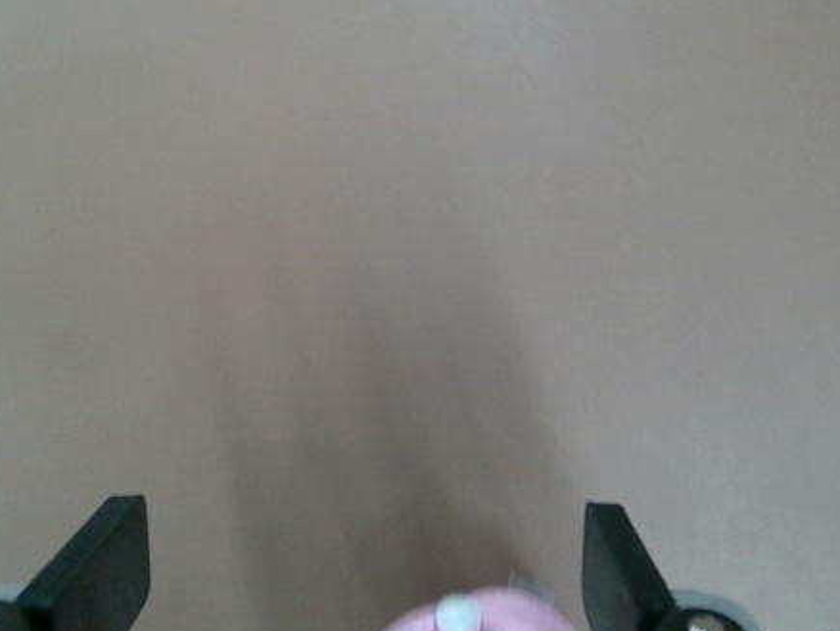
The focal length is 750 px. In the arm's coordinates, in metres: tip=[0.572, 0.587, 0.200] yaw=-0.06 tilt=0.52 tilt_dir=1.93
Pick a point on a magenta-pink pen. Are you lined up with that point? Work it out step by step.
Magenta-pink pen: pixel (461, 626)
Spot straight below the gripper: (495, 518)
Gap right in the image ≈ 0.008 m (as if seen from straight overhead; perspective puts the point's pixel left of the landing spot)
Gap up in the image ≈ -0.031 m
Image right, in the arm's axes = (cos(yaw), sin(yaw)) = (cos(-0.06), sin(-0.06)) = (0.998, -0.060)
Image up, in the arm's axes = (-sin(yaw), cos(yaw)) = (0.060, 0.998)
Move = gap right × image right + gap up × image up = 0.008 × (0.998, -0.060) + (-0.031) × (0.060, 0.998) = (0.006, -0.031) m
New position = tip + move = (0.572, 0.587) + (0.006, -0.031) = (0.578, 0.556) m
Distance to move = √(0.006² + (-0.031)²) = 0.032 m
Lined up (within 0.02 m)? 0.032 ≥ 0.02, so no
